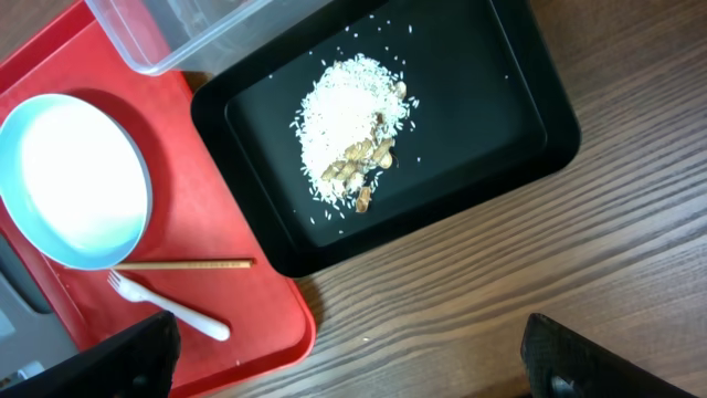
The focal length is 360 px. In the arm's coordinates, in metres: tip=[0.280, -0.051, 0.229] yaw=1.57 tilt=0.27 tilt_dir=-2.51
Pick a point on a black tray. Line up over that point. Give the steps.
Black tray: pixel (494, 137)
Spot straight below the gripper: (393, 183)
Error right in the image ≈ 0.082 m
Error up in the image ≈ 0.042 m
Image right, in the arm's axes = (cos(yaw), sin(yaw)) = (cos(1.57), sin(1.57)) = (0.001, 1.000)
Image up, in the arm's axes = (-sin(yaw), cos(yaw)) = (-1.000, 0.001)
Move = error right × image right + error up × image up = 0.082 × (0.001, 1.000) + 0.042 × (-1.000, 0.001) = (-0.042, 0.082) m
Goal = tip + move = (0.280, -0.051) + (-0.042, 0.082) = (0.238, 0.031) m
Length of the move = √((-0.042)² + 0.082²) = 0.092 m
Lined up before the move (within 0.02 m)? 0.092 ≥ 0.02, so no
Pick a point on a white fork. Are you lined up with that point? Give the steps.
White fork: pixel (134, 292)
Spot straight below the gripper: (393, 183)
Error right in the image ≈ -0.288 m
Error up in the image ≈ -0.137 m
Image right, in the arm's axes = (cos(yaw), sin(yaw)) = (cos(1.57), sin(1.57)) = (0.001, 1.000)
Image up, in the arm's axes = (-sin(yaw), cos(yaw)) = (-1.000, 0.001)
Move = error right × image right + error up × image up = -0.288 × (0.001, 1.000) + (-0.137) × (-1.000, 0.001) = (0.137, -0.288) m
Goal = tip + move = (0.280, -0.051) + (0.137, -0.288) = (0.417, -0.339) m
Length of the move = √(0.137² + (-0.288)²) = 0.319 m
Lined up (within 0.02 m)? 0.319 ≥ 0.02, so no
